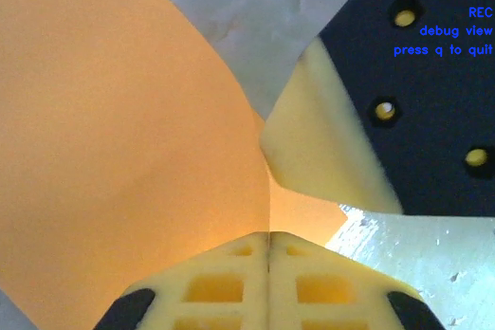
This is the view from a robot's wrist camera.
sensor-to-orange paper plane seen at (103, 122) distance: 13 cm
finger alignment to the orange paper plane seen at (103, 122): left: 6 cm, then up: 1 cm
